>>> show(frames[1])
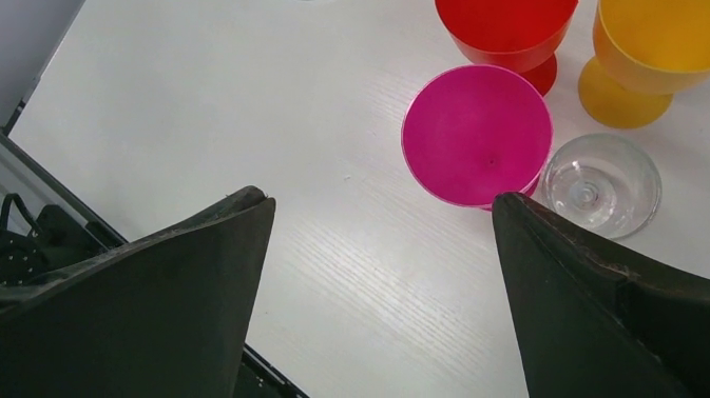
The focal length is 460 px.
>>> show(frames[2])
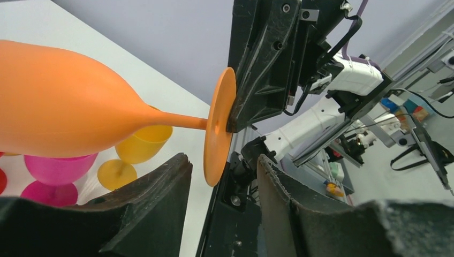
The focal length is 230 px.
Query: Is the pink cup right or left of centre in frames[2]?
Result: Left.
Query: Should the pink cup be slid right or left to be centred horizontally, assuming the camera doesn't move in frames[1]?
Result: Left.
